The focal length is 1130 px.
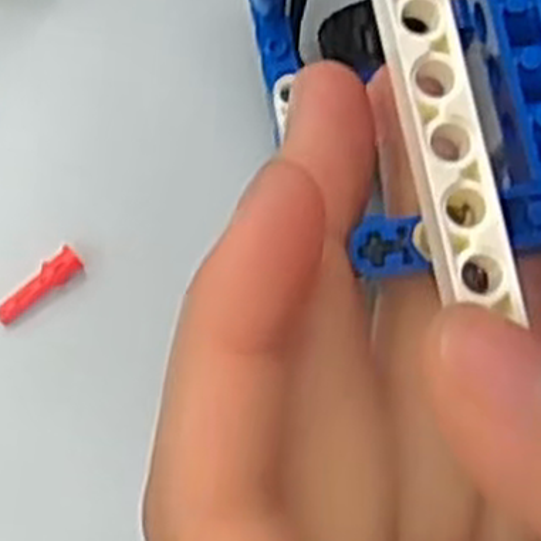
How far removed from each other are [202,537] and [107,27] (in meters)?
0.179

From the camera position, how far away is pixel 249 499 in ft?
0.442

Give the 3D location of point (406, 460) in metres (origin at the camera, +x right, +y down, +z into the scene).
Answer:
(0.019, 0.026, 0.163)

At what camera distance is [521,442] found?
12.0 cm

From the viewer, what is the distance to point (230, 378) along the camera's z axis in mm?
137

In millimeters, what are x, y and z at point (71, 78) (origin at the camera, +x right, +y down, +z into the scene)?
(-50, -49, 283)

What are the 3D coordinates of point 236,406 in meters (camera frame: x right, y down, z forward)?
(-0.004, 0.016, 0.136)

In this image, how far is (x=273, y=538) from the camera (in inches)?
5.30

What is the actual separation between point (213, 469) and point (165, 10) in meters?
0.175

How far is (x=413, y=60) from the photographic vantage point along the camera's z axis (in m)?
0.137

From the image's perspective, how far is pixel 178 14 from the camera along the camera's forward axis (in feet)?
0.933

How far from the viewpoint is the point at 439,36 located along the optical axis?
13.8cm

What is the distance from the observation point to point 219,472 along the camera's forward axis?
0.440 ft

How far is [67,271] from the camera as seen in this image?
270 mm
